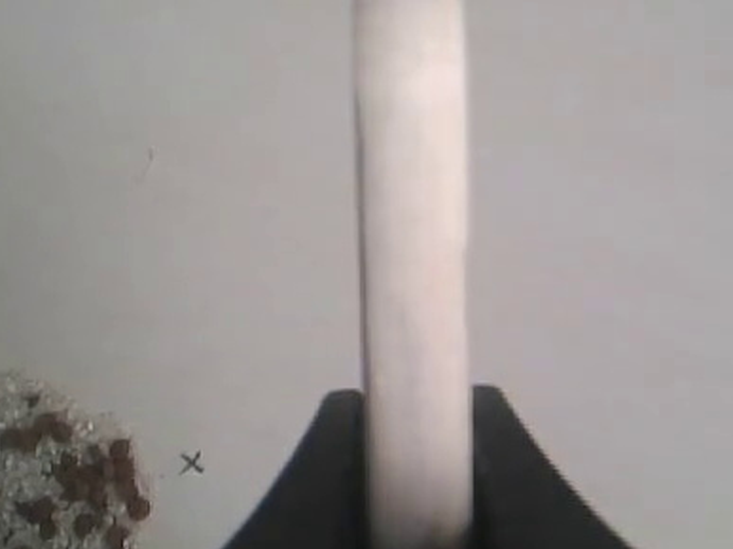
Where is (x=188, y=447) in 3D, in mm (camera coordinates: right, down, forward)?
(-62, 60, 335)

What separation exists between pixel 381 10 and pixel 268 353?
0.26 metres

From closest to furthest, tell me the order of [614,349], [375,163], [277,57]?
1. [375,163]
2. [614,349]
3. [277,57]

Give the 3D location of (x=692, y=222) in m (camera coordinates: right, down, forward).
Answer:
(0.104, -0.017, 0.295)

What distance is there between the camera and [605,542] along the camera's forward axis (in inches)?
3.26

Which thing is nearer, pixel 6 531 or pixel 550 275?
pixel 550 275

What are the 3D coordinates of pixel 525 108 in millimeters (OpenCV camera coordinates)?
(56, -58, 322)

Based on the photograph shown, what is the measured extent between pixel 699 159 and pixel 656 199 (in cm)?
1.9

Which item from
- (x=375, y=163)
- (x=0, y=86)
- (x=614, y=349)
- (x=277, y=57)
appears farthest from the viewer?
(x=0, y=86)

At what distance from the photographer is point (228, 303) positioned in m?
0.34

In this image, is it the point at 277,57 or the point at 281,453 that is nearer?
the point at 281,453

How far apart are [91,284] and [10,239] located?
0.04m

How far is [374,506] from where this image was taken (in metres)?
0.09

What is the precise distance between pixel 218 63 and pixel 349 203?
85mm

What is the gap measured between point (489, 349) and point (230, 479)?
100 mm

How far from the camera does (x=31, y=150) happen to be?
38.7 cm

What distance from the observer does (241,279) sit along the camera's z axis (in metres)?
0.34

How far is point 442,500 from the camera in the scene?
88 millimetres

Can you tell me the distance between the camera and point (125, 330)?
354 mm

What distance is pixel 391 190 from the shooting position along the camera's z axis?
8.3 cm

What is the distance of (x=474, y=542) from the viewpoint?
95 millimetres

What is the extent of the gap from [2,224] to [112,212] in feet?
0.17

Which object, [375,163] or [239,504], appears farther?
[239,504]
